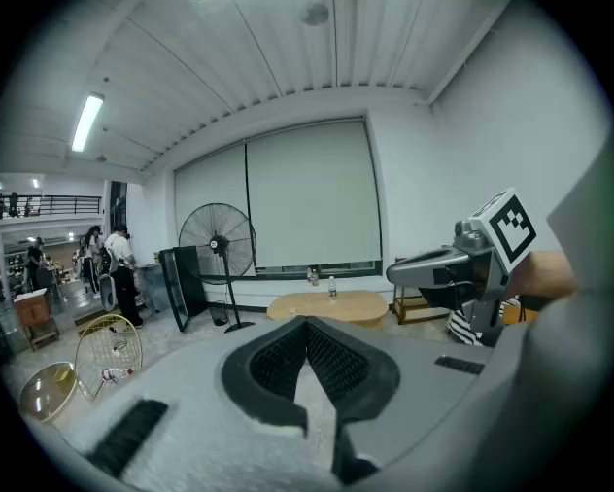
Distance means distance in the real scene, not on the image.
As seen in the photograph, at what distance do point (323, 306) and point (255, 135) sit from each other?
2432 millimetres

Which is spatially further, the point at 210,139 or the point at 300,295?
the point at 210,139

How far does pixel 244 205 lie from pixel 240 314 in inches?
62.07

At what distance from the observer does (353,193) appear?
1741 millimetres

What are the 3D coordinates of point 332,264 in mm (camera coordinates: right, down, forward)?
(371, 274, 2086)

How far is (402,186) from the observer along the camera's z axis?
1.443m

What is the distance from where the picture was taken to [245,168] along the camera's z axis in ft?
6.312

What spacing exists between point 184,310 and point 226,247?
1.376 metres

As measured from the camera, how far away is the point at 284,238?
1942 mm

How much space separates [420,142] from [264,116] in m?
2.043

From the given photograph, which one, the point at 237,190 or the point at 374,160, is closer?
the point at 374,160

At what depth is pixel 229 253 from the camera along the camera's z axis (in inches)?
53.97

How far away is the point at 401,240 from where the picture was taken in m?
1.513

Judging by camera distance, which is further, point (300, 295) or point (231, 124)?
point (231, 124)

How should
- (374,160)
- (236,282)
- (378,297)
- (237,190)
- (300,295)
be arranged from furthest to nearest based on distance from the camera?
(236,282), (237,190), (374,160), (300,295), (378,297)

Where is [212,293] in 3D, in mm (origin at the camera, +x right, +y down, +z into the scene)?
(-1524, 761, 2068)

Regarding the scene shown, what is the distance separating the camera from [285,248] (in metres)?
1.955

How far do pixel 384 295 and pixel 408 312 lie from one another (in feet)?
1.216

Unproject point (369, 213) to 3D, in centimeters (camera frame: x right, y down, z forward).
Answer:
(78.2, -40.7, 173.4)

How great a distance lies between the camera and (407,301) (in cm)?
146.1

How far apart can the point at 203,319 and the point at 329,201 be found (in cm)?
240.8

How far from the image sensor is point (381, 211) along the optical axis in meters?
1.674

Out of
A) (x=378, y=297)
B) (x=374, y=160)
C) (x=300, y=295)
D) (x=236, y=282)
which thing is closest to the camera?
(x=378, y=297)
